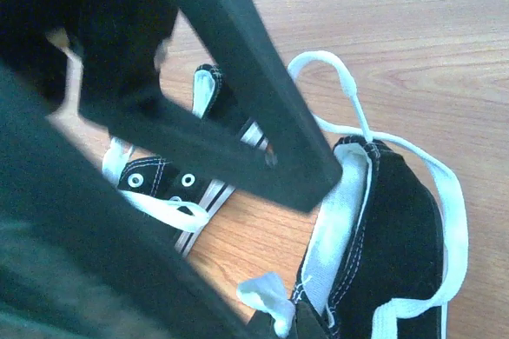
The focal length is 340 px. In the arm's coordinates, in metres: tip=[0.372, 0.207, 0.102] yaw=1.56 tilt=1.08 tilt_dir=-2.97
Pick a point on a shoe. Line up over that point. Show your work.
Shoe: pixel (383, 269)
Where the gripper would land: (282, 321)
Offset right in the picture ~ 0.028 m
Offset up in the picture ~ 0.035 m
Picture right, in the arm's axes = (cos(yaw), sin(yaw)) = (cos(1.56), sin(1.56)) = (0.011, 1.000)
Picture up, in the arm's axes = (-sin(yaw), cos(yaw)) = (-1.000, 0.011)
Move = offset right * picture right + offset up * picture up = 0.028 * (0.011, 1.000) + 0.035 * (-1.000, 0.011) = (-0.035, 0.028) m
Target = tip + move = (0.372, 0.207) + (-0.035, 0.028) = (0.337, 0.235) m
Distance to move = sqrt((-0.035)**2 + 0.028**2) = 0.045 m
Already lined up (within 0.02 m)? 0.045 >= 0.02, so no
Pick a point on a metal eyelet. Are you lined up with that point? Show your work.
Metal eyelet: pixel (135, 179)
Where the gripper would land: (282, 321)
Offset right in the picture ~ -0.116 m
Offset up in the picture ~ 0.112 m
Picture right, in the arm's axes = (cos(yaw), sin(yaw)) = (cos(1.56), sin(1.56)) = (0.011, 1.000)
Picture up, in the arm's axes = (-sin(yaw), cos(yaw)) = (-1.000, 0.011)
Move = offset right * picture right + offset up * picture up = -0.116 * (0.011, 1.000) + 0.112 * (-1.000, 0.011) = (-0.113, -0.115) m
Target = tip + move = (0.372, 0.207) + (-0.113, -0.115) = (0.259, 0.092) m
Distance to move = sqrt((-0.113)**2 + (-0.115)**2) = 0.161 m
Lined up (within 0.02 m)? 0.161 >= 0.02, so no
